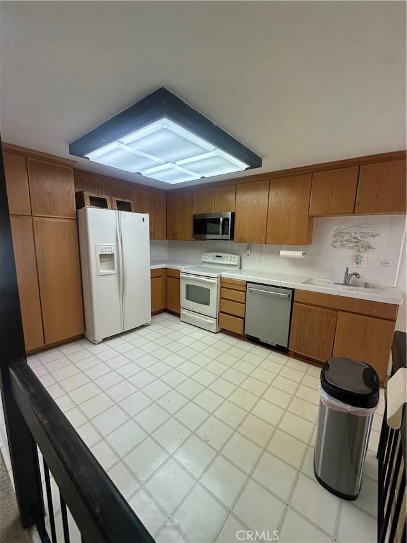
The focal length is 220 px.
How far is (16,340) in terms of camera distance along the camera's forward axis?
3.19ft

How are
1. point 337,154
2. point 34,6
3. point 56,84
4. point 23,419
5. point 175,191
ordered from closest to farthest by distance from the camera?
point 34,6, point 23,419, point 56,84, point 337,154, point 175,191

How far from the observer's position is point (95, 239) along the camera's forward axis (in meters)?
2.80

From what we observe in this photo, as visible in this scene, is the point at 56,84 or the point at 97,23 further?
the point at 56,84

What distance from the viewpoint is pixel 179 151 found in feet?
6.70

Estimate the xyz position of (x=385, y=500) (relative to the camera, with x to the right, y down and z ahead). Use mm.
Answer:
(973, 1219, 1191)

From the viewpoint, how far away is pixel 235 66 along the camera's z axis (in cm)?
113

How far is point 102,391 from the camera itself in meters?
2.09

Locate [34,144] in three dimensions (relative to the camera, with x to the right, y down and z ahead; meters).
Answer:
(-1.66, -1.25, 2.19)

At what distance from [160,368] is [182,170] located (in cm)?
226

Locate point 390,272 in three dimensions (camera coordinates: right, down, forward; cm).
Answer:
(207, 1, 247)

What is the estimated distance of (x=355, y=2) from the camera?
799 mm

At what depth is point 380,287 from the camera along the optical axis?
252cm

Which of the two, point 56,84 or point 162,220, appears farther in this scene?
point 162,220

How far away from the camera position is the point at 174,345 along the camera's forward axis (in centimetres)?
299

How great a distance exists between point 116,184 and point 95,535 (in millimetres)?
3699

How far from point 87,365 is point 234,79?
2.88 metres

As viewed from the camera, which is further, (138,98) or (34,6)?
(138,98)

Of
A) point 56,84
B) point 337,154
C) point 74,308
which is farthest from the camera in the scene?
point 74,308

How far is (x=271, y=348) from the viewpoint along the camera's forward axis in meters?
2.95

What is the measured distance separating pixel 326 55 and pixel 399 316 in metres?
2.53

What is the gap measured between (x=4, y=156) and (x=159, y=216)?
223 cm

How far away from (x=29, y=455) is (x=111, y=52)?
196 cm
